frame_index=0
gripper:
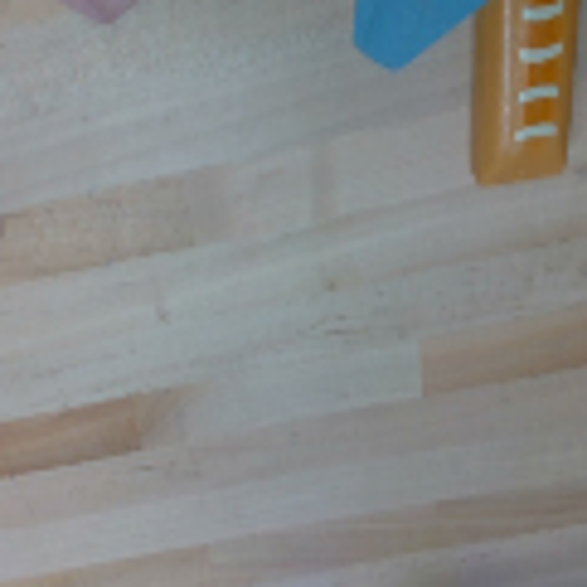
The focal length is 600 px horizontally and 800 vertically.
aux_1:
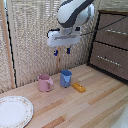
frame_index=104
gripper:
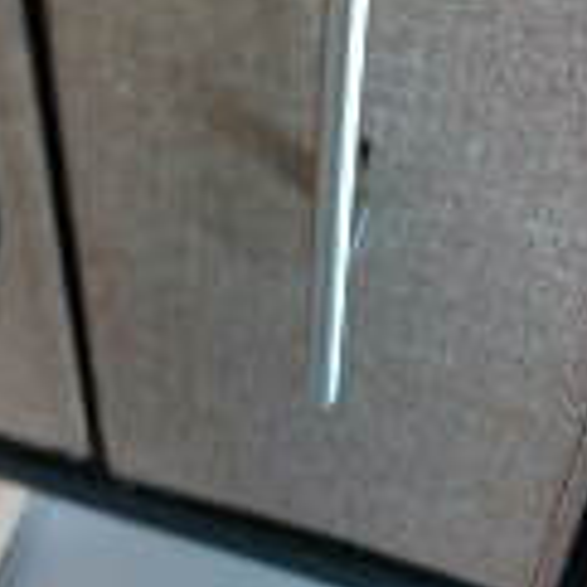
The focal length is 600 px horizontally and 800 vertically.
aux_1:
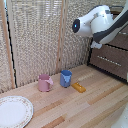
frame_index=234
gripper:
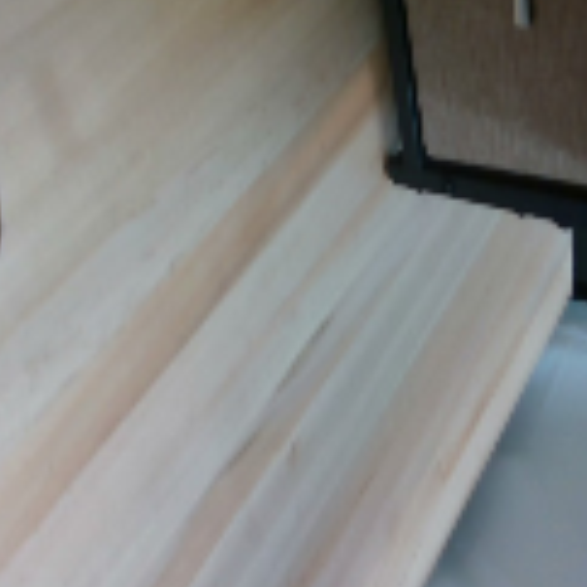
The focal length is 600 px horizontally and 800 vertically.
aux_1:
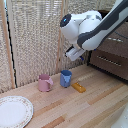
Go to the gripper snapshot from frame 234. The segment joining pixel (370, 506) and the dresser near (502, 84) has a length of 297 millimetres.
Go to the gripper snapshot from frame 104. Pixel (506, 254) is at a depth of 206 millimetres.
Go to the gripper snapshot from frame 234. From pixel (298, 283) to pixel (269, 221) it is 48 millimetres.
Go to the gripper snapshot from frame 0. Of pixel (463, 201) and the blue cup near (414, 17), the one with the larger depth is pixel (463, 201).
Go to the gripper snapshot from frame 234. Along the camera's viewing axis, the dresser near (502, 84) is 396 millimetres out.
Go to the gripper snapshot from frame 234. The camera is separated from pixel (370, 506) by 545 millimetres.
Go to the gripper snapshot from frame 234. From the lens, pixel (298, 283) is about 434 millimetres away.
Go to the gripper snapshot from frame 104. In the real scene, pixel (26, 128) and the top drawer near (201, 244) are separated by 73 millimetres, point to point.
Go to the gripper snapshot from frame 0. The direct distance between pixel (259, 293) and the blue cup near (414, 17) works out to 181 millimetres.
